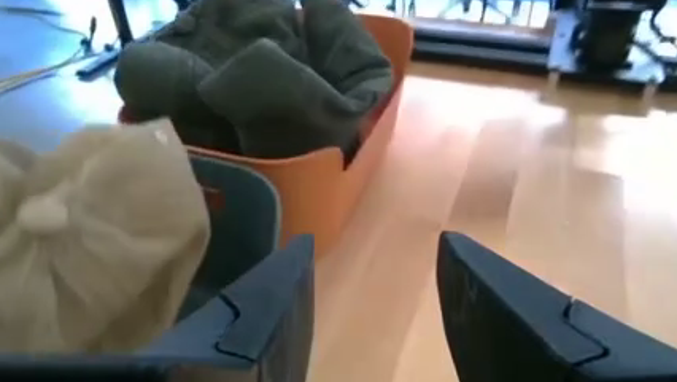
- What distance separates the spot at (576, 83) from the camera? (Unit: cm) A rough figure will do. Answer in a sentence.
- The estimated depth of the spot at (576, 83) from the camera is 65 cm.
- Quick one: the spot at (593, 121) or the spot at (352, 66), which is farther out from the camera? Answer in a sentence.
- Of the spot at (352, 66) and the spot at (593, 121), the one with the larger depth is the spot at (593, 121).
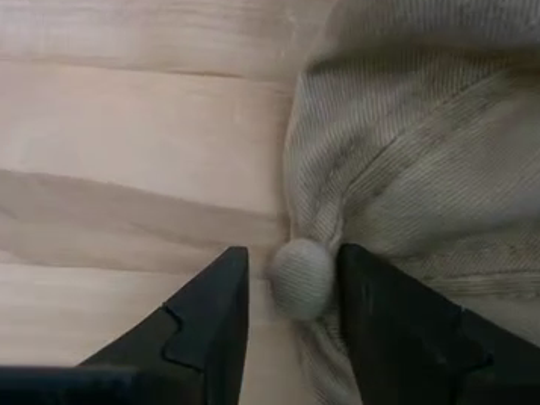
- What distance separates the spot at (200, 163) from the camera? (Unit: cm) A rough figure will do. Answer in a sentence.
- The estimated depth of the spot at (200, 163) from the camera is 11 cm.
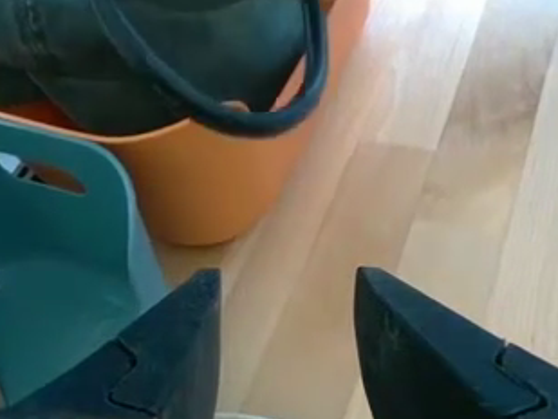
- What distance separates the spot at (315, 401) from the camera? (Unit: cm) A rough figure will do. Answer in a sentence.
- The estimated depth of the spot at (315, 401) from the camera is 28 cm.
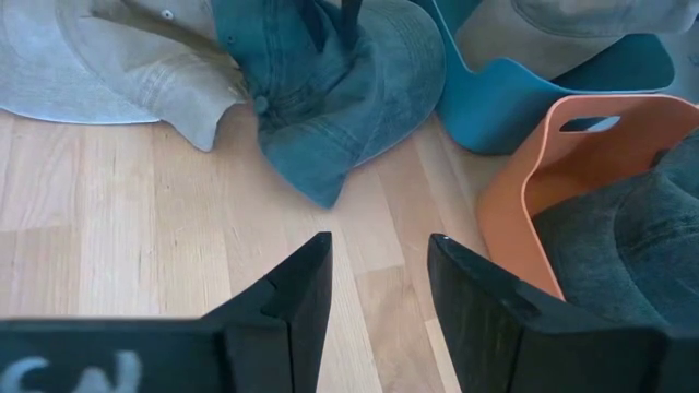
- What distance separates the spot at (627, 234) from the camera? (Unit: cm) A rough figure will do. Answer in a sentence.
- The estimated depth of the spot at (627, 234) from the camera is 24 cm.
